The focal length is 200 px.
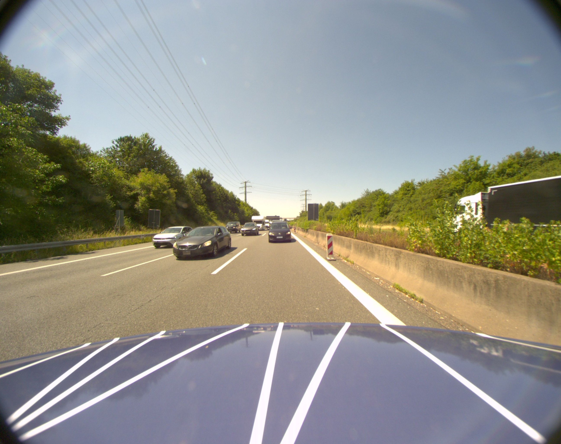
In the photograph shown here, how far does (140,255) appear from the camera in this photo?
11094 mm

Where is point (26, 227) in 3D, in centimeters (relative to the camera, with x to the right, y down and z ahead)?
(-1730, 22, 1334)

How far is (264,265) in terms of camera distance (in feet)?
25.5

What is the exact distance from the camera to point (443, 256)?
11.1 ft

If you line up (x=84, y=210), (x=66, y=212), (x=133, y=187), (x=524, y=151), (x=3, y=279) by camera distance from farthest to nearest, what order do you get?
(x=524, y=151), (x=133, y=187), (x=84, y=210), (x=66, y=212), (x=3, y=279)

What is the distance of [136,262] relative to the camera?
30.0ft

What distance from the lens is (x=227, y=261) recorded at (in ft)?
28.5

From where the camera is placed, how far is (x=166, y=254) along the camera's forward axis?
36.6ft

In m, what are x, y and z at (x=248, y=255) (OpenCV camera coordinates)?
(-1.72, 1.60, 10.18)

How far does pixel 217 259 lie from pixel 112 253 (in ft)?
26.3

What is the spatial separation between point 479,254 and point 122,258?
1371 cm

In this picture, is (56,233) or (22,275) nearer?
(22,275)

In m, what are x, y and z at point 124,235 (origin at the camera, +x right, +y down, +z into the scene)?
(-15.67, 1.12, 19.70)

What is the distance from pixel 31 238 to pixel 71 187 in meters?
8.02

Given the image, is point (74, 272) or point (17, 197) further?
point (17, 197)

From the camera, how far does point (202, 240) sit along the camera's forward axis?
29.7 feet

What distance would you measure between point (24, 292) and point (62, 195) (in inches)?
814

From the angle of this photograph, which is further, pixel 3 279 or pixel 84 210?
pixel 84 210

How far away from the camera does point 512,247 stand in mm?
2424

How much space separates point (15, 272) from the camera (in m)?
7.65

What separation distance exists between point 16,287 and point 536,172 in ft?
133

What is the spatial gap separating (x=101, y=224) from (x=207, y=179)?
41.8 metres

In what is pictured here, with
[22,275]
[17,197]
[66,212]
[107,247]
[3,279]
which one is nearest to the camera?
[3,279]
